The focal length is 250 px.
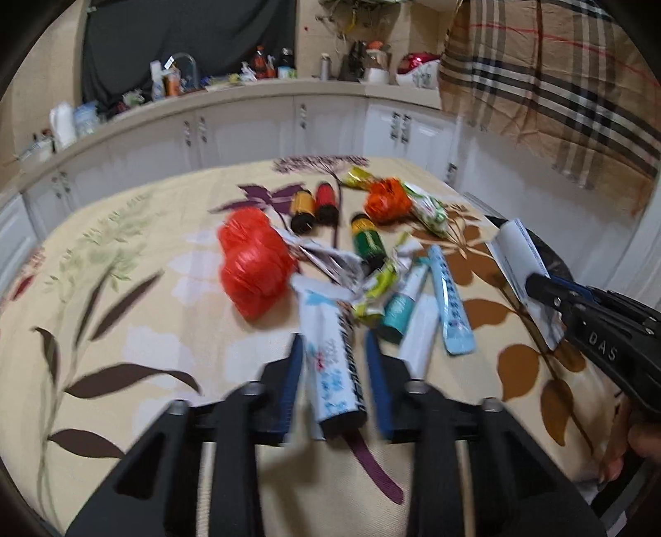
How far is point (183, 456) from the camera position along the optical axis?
0.048 metres

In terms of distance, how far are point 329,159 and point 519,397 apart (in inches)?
16.67

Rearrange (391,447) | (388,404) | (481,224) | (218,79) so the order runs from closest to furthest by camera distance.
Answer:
1. (388,404)
2. (391,447)
3. (481,224)
4. (218,79)

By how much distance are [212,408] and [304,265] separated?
0.141 meters

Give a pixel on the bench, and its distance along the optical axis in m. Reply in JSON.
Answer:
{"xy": [123, 330], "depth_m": 0.136}

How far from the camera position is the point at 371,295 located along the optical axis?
13.9 centimetres

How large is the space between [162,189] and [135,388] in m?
0.348

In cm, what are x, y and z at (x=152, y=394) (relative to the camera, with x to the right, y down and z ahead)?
(-10.7, 6.9, 10.8)

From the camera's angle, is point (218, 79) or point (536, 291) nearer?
point (536, 291)

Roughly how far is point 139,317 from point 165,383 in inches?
2.62

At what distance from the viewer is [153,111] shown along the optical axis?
655 mm

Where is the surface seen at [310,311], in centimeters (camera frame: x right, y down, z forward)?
(-1.3, 1.9, 13.7)

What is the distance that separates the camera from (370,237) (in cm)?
19.5

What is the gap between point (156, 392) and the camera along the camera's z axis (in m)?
0.110

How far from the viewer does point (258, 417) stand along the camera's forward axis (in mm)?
69

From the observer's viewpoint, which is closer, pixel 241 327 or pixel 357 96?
pixel 241 327

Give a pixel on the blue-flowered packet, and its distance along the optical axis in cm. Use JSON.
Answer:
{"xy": [330, 364], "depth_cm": 10.5}

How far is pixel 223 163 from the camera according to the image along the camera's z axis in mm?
961

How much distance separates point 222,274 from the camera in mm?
139
